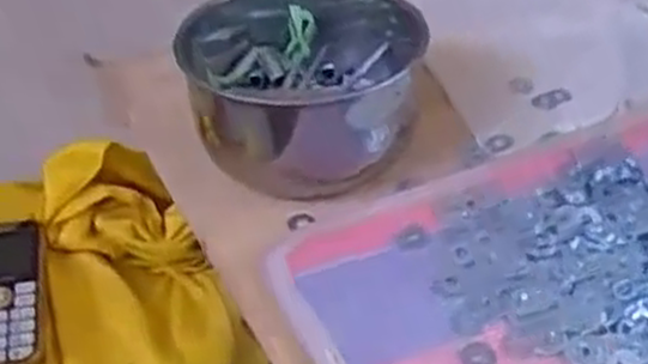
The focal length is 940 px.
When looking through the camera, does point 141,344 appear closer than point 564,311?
No

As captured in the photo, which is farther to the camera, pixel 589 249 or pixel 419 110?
pixel 419 110

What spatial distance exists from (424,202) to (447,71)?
14.4 cm

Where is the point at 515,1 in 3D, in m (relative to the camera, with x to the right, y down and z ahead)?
(0.185, -0.174, 0.904)

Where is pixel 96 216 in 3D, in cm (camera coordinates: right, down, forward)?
(-15.8, 2.4, 65.7)

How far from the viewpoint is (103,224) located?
0.66 metres

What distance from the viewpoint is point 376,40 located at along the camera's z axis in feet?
2.19

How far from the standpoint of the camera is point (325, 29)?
698mm

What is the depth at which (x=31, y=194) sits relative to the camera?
0.69 metres

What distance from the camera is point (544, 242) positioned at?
57.2 cm

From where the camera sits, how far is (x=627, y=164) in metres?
0.62

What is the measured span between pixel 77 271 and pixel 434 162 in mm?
253

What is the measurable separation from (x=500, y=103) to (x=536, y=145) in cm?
5.0

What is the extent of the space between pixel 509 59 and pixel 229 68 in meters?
0.21

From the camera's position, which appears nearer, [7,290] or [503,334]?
[503,334]

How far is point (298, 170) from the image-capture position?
1.926 feet

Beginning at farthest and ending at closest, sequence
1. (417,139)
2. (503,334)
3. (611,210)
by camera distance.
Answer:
(417,139), (611,210), (503,334)

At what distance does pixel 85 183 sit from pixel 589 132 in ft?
1.18

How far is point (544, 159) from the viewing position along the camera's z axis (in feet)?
2.14

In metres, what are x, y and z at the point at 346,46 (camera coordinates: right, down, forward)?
(0.017, -0.100, 0.690)

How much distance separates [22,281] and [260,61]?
0.720 ft

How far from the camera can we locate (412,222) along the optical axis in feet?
1.94

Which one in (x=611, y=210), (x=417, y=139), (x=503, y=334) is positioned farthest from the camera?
(x=417, y=139)
